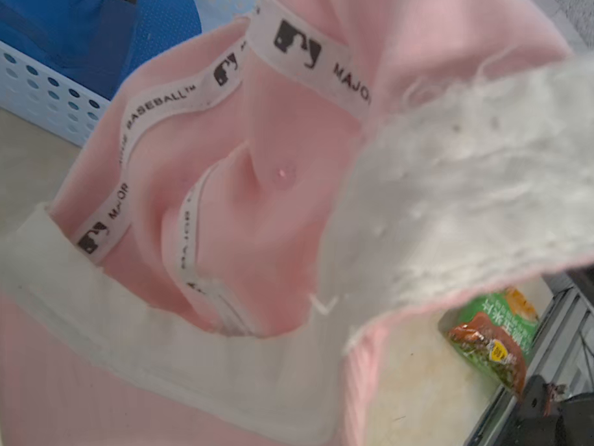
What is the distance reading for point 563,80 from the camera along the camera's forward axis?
0.217 ft

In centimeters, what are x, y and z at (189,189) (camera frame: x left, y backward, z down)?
(3.8, -16.1, -1.1)

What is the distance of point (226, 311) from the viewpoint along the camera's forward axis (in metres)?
0.154

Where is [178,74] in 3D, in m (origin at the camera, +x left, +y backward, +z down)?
(0.044, -0.170, -0.051)

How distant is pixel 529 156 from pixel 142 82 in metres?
0.151

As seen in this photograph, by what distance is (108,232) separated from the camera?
184 mm

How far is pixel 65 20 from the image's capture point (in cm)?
40.2

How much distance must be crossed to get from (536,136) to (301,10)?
0.077 m

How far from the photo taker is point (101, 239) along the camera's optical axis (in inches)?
7.26

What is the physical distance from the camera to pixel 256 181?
0.465ft

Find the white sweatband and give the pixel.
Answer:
[496,204]

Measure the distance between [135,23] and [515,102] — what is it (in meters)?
0.430

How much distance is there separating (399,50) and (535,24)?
2.7 cm

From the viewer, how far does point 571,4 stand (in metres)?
0.573

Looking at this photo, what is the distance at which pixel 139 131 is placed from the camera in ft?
0.573
